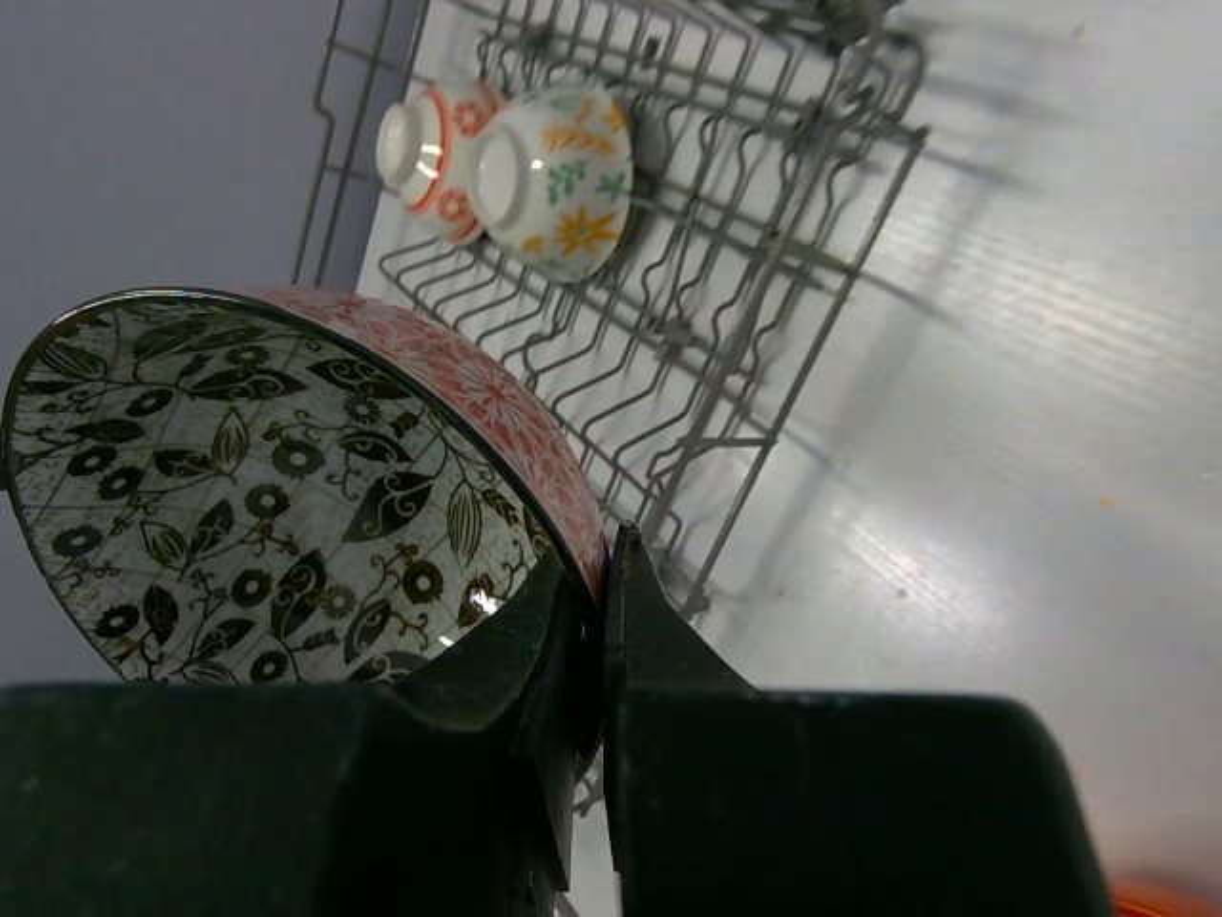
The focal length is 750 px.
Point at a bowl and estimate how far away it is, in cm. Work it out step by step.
Location: (548, 182)
Edges: (549, 88), (549, 277)
Span in the image = 277 - 88 = 189 px
Real span ≈ 10.4 cm
Depth = focal length * real span / span in the image = 750 * 10.4 / 189 = 41.3 cm
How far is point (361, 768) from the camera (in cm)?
3.3
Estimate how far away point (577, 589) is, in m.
0.109
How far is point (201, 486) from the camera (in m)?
0.159
